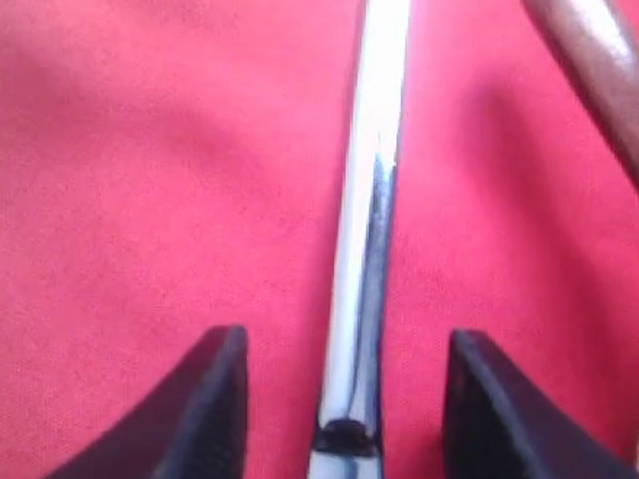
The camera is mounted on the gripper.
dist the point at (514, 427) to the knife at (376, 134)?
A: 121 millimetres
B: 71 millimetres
B

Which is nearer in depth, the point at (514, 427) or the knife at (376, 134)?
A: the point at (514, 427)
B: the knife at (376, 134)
A

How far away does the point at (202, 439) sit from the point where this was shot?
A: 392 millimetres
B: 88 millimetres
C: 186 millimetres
B

